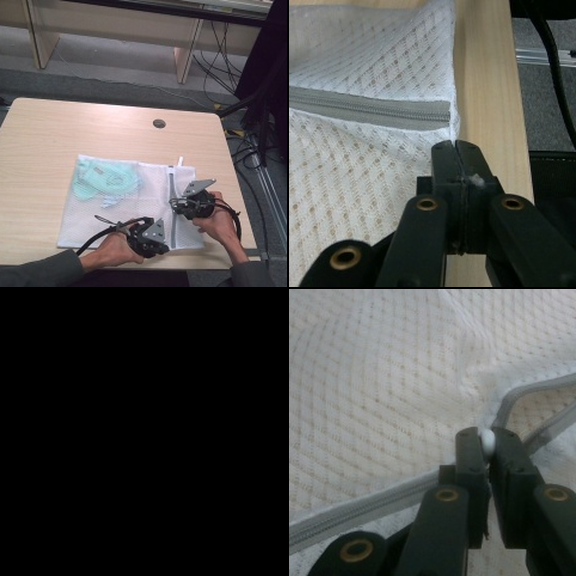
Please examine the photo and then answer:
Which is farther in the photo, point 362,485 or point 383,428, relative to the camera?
point 383,428

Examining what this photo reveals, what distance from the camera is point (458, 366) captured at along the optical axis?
14.8 centimetres

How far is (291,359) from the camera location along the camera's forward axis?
0.511 ft

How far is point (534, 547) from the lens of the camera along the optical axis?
68 mm

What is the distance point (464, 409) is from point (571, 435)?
5.1 cm

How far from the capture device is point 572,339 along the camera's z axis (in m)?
0.151

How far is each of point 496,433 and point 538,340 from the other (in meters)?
0.086

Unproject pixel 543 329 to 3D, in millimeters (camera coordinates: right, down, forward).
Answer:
(64, -60, 155)

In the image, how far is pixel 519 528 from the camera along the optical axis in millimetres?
74

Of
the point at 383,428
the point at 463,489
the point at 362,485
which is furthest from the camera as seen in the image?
the point at 383,428

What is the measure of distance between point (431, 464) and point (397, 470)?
1.5cm

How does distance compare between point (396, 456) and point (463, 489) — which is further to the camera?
point (396, 456)

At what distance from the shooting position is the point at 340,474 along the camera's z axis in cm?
13.6

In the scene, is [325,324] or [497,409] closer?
[497,409]

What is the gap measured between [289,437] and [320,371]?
1.49 inches

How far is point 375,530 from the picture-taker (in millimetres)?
105

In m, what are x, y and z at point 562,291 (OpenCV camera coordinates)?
(0.078, -0.086, 0.159)

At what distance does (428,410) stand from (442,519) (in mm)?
88

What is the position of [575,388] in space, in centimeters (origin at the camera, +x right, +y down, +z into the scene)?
(7.6, -2.4, 14.0)

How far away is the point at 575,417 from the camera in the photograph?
124 mm

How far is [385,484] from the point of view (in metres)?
0.115

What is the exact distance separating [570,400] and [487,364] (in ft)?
0.156

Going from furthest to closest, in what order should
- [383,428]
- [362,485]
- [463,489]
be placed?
[383,428]
[362,485]
[463,489]
